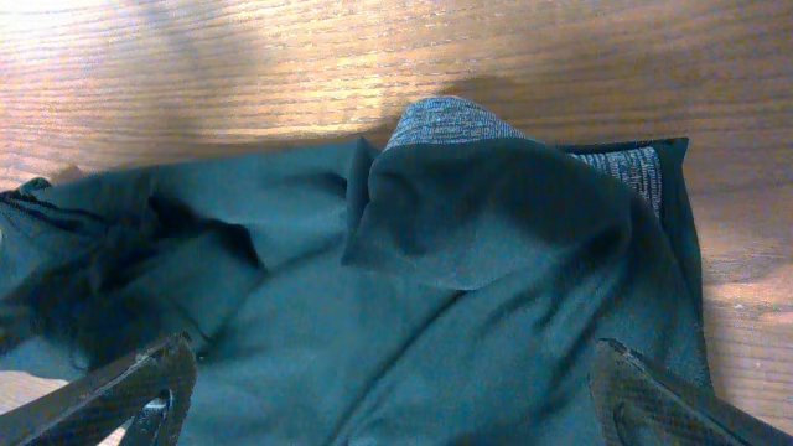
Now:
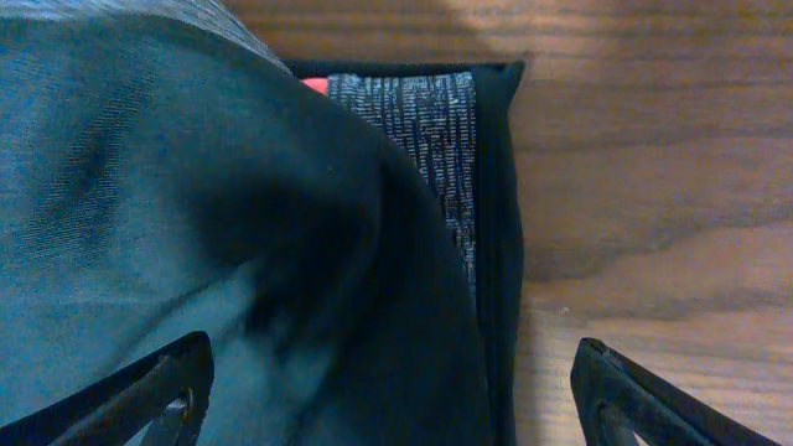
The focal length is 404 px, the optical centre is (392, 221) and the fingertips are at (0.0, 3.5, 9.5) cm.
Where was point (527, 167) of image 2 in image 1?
[697, 205]
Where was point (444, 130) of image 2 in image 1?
[639, 183]
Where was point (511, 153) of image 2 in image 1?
[686, 195]
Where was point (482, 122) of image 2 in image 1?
[665, 177]
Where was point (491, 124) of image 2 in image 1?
[671, 178]
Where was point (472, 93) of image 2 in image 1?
[657, 160]
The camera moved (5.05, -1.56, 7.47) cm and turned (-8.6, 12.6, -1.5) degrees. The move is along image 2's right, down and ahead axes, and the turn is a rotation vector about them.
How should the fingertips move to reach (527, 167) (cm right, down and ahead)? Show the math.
Same point in image 1: (697, 205)
Lens distortion: too large to triangulate
Estimated depth: about 11.7 cm
Right of the camera = (x - centre x) * depth / focal length = (527 - 392) * 11.7 / 404 = 3.9 cm
Down from the camera = (y - centre y) * depth / focal length = (167 - 221) * 11.7 / 404 = -1.6 cm
Offset = (right, down, depth) - fingertips = (3.9, -1.6, 11.7) - (0.0, 3.5, 9.5) = (3.9, -5.1, 2.2) cm
Between the fingers? no
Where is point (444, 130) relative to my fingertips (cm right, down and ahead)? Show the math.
Same point in image 1: (639, 183)
Lens distortion: small
With the camera's turn undone = (639, 183) rotated by (8.6, -12.6, 1.5) degrees = (535, 132)
Disparity in x = 535 - 444 = 91 px
Pixels from centre = 535 - 392 = 143 px
Depth = (focal length * move right - pixels from centre * move ahead) / disparity = (404 * 5.05 - 143 * 7.47) / 91 = (2040.2 - 1068.21) / 91 = 971.99 / 91 = 10.7 cm
Right of the camera = (x - centre x) * depth / focal length = (444 - 392) * 10.7 / 404 = 1.4 cm
Down from the camera = (y - centre y) * depth / focal length = (130 - 221) * 10.7 / 404 = -2.4 cm
Offset = (right, down, depth) - fingertips = (1.4, -2.4, 10.7) - (0.0, 3.5, 9.5) = (1.4, -5.9, 1.2) cm
Between the fingers? no
